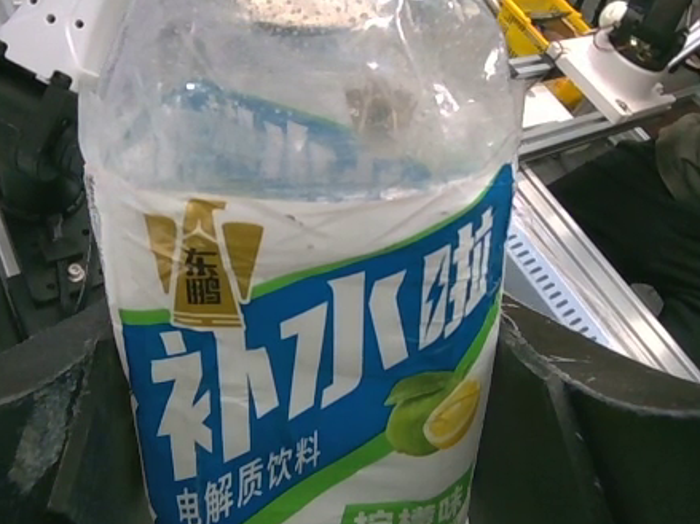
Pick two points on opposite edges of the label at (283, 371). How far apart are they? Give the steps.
True size: about 5.5 cm
Edges: (129, 374), (488, 369)
Size in the image = sqrt((488 - 129)^2 + (374 - 369)^2) = 359 px
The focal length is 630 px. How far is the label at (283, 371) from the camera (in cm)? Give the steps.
Depth = focal length * true size / size in the image = 630 * 5.5 / 359 = 9.7 cm
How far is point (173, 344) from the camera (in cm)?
9.0
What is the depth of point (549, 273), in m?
0.681
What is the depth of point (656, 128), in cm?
105.2
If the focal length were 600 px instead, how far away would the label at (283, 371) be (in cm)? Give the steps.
Depth = focal length * true size / size in the image = 600 * 5.5 / 359 = 9.2 cm
